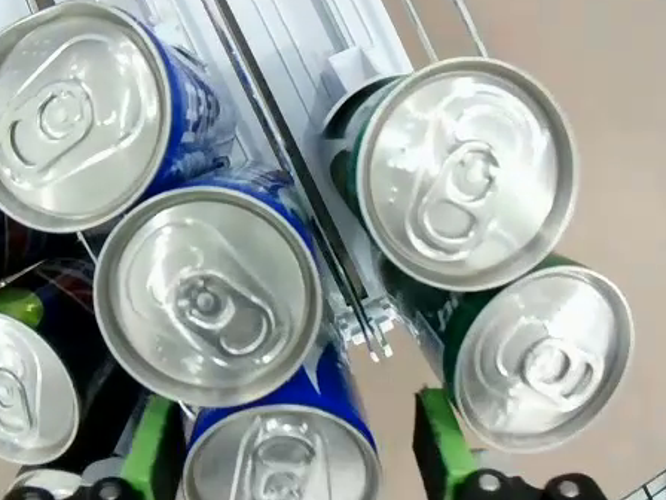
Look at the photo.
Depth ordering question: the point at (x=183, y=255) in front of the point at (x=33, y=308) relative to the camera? yep
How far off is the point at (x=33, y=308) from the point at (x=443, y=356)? 11.7 cm
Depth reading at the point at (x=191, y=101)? 12.9 cm
